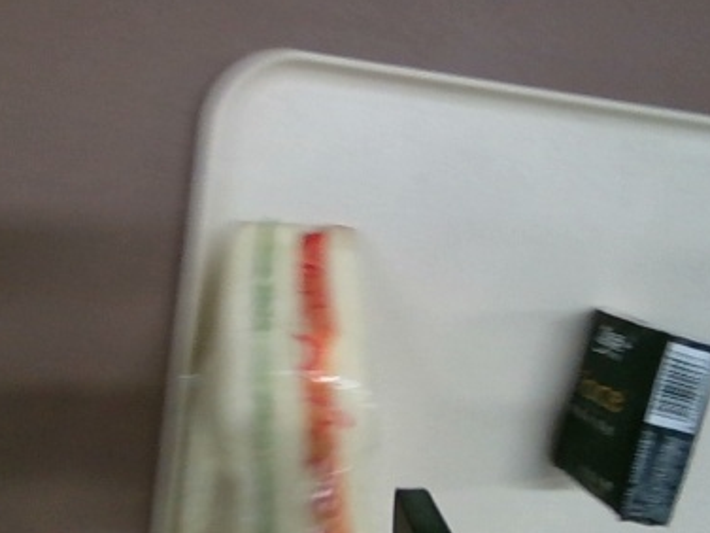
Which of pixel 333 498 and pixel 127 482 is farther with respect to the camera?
pixel 127 482

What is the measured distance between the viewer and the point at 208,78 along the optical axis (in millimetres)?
288

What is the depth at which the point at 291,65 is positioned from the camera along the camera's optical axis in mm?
293

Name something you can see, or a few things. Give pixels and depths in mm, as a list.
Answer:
- smeared white-bread triangular sandwich (278, 437): 241 mm
- small black box (637, 414): 297 mm

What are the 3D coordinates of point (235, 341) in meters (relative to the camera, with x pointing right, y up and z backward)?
(-0.043, -0.026, -0.260)

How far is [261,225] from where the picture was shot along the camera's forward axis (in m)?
0.30

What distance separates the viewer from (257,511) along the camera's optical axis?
22.6 cm

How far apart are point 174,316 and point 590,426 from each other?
0.586 feet

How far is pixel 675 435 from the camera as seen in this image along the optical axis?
296 millimetres

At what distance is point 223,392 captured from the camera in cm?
25.0

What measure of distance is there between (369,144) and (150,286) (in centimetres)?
10.8

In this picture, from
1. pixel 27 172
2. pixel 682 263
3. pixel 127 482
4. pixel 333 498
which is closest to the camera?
pixel 333 498

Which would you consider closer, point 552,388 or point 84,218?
point 84,218

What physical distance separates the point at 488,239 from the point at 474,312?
0.107 ft

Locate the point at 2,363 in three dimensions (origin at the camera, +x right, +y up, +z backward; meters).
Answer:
(-0.141, -0.039, -0.284)

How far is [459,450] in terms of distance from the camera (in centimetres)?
33.4

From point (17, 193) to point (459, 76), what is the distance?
0.19 m

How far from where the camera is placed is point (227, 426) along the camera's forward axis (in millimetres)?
243
